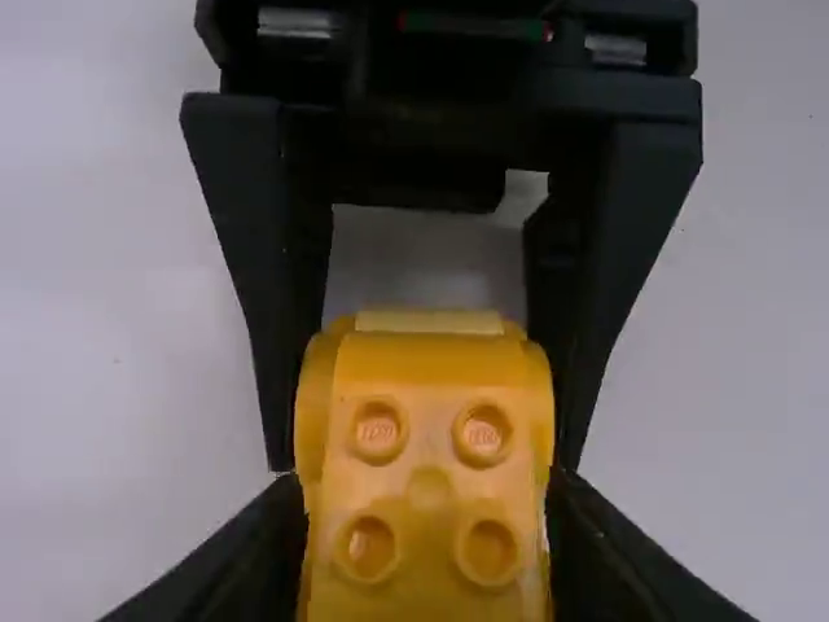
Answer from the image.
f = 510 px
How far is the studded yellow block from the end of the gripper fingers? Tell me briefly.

Approximately 17 millimeters.

